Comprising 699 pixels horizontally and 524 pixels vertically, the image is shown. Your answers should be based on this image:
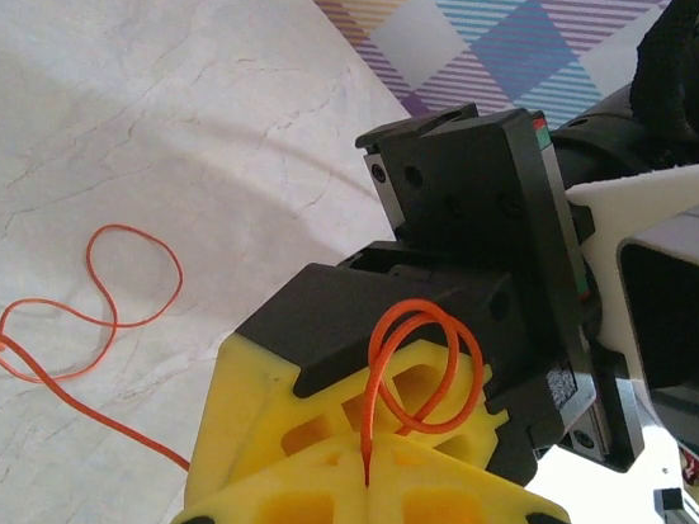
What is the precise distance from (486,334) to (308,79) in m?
0.431

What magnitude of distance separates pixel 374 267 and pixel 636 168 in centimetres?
7.7

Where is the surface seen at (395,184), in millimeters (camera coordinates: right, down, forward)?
(11, -19, 122)

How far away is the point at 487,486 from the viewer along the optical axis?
0.069 metres

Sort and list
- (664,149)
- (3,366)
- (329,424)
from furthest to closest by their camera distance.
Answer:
1. (3,366)
2. (664,149)
3. (329,424)

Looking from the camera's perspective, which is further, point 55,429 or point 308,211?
point 308,211

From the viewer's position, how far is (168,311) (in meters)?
0.296

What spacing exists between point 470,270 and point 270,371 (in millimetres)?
46

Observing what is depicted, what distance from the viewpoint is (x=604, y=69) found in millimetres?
558

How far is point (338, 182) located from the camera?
1.474ft

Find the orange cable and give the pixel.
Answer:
(424, 360)

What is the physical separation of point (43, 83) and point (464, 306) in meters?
0.310

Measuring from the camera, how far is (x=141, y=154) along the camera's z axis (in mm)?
325

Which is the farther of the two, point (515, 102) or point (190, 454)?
point (515, 102)

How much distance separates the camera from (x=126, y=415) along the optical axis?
25.9cm

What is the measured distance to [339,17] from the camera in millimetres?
616

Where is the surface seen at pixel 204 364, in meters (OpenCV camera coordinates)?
(-0.086, 0.062, 0.299)

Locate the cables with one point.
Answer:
(371, 397)

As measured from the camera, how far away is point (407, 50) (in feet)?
2.016
